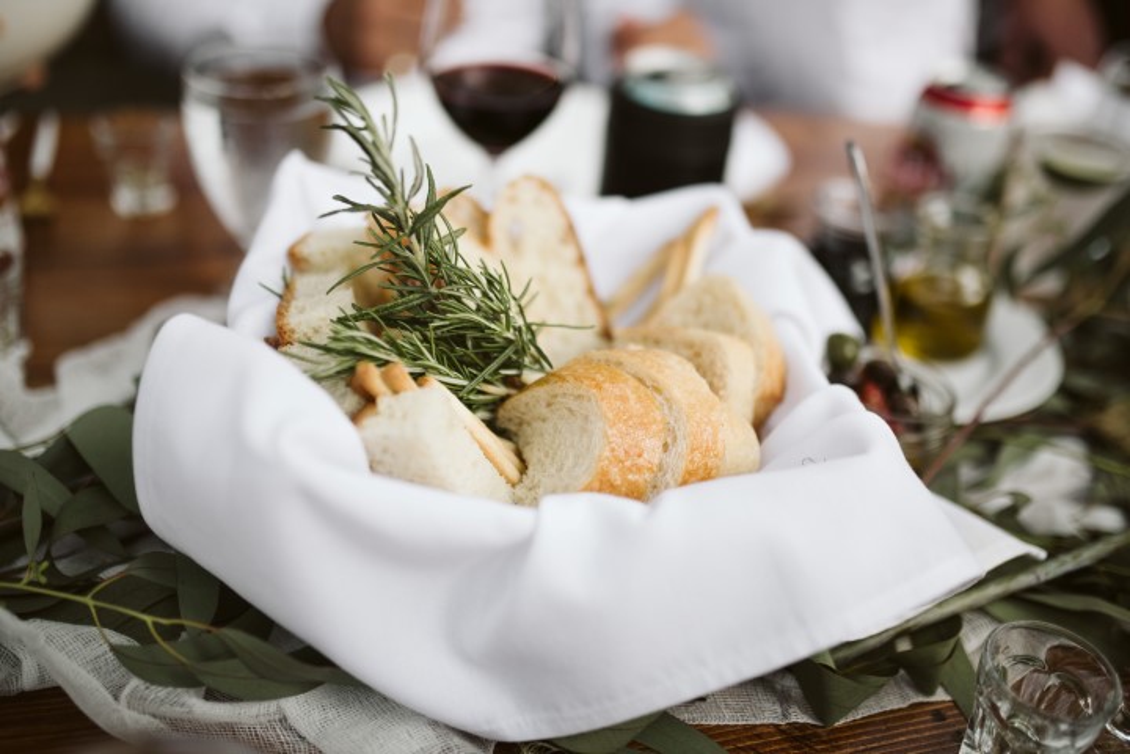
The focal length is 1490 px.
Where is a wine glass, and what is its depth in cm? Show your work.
Location: (248, 124)
Edge pixels: (228, 231), (266, 47)
Span in the image = sqrt((266 - 228)^2 + (231 - 47)^2) = 188 px
True span: about 10.8 cm
Depth = focal length * true span / span in the image = 1490 * 10.8 / 188 = 85.6 cm
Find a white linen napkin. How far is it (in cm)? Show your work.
Location: (562, 558)
Edge pixels: (135, 470), (1033, 552)
Span in the image = sqrt((1033 - 135)^2 + (552 - 470)^2) = 902 px
True span: about 36.0 cm
Depth = focal length * true span / span in the image = 1490 * 36.0 / 902 = 59.5 cm
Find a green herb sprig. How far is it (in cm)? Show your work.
Location: (427, 281)
Edge pixels: (330, 84), (490, 413)
Span in the image = sqrt((490 - 330)^2 + (413 - 84)^2) = 366 px
True span: about 16.1 cm
Depth = focal length * true span / span in the image = 1490 * 16.1 / 366 = 65.5 cm
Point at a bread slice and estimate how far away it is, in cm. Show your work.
Location: (548, 267)
Edge pixels: (512, 181), (583, 352)
Span in the image = sqrt((583 - 512)^2 + (352 - 181)^2) = 185 px
True span: about 9.4 cm
Depth = focal length * true span / span in the image = 1490 * 9.4 / 185 = 75.7 cm
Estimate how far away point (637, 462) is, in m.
0.63
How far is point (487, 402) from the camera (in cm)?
67.7
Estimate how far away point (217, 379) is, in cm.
60.9
